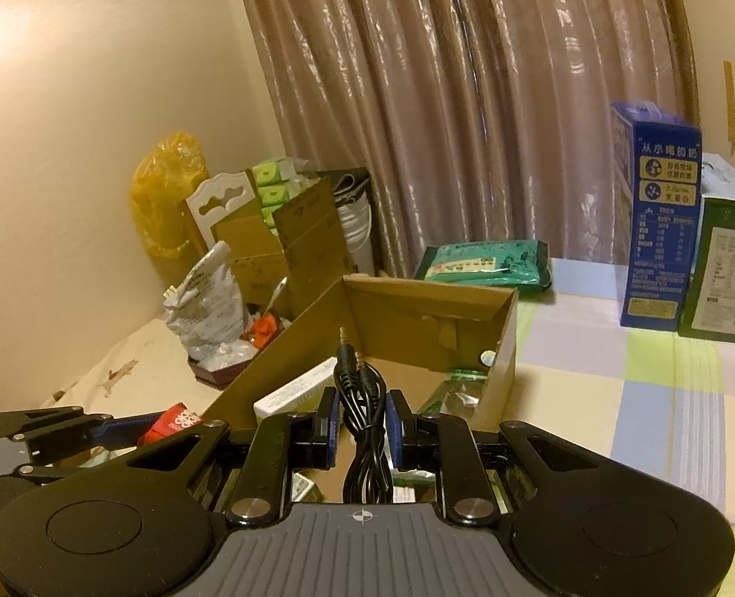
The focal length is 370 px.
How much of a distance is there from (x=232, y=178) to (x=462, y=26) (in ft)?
3.412

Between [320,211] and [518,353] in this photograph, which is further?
[320,211]

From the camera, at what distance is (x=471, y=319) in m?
0.393

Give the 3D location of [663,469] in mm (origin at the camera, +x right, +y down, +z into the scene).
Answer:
(291, 164, 259)

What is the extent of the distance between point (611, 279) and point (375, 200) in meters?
1.193

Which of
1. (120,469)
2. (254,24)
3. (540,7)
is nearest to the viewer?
(120,469)

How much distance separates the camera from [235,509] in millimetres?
55

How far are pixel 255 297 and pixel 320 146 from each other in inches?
36.00

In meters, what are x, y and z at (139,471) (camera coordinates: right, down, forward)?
(-0.045, 0.034, 0.060)

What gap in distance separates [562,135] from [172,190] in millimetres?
1433

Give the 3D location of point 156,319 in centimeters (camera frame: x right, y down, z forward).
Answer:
(-89.6, 8.4, 144.0)

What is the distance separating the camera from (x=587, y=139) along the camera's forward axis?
3.630 ft

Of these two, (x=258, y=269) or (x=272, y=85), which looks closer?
(x=258, y=269)

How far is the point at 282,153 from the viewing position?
179.8 cm

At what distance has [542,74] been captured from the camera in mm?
1070

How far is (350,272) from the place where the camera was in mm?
1505

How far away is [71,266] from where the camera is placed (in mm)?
1113

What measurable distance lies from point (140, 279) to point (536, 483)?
1.643 m

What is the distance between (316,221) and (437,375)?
90.9 centimetres

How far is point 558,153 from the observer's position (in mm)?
1209

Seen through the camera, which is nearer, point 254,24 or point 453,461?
point 453,461

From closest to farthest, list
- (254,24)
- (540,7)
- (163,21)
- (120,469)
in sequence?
1. (120,469)
2. (540,7)
3. (163,21)
4. (254,24)

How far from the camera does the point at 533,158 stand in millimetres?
1239
